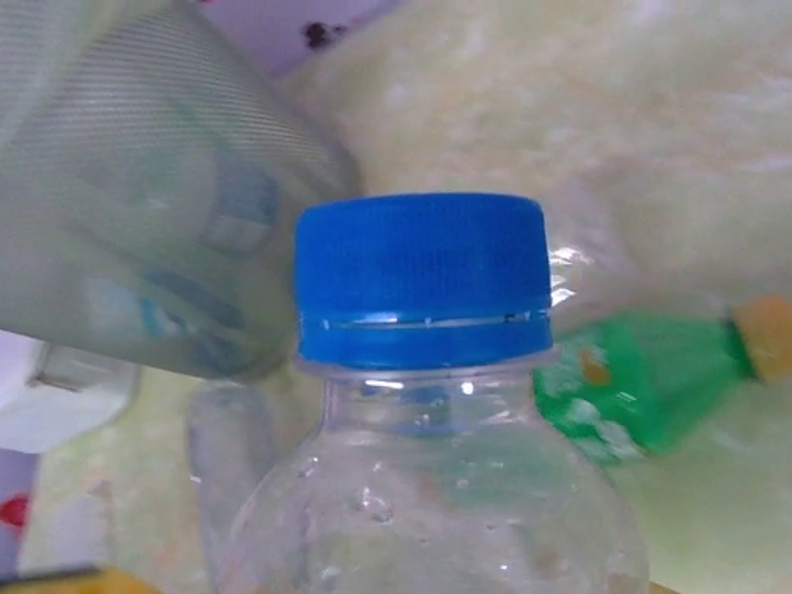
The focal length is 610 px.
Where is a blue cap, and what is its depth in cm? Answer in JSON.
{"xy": [435, 280], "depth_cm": 6.6}
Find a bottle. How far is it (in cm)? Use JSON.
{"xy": [636, 379], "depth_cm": 22.7}
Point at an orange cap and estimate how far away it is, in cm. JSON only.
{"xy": [767, 321], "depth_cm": 21.9}
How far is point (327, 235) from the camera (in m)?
0.069
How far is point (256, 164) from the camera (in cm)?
35.0
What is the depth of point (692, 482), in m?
0.260
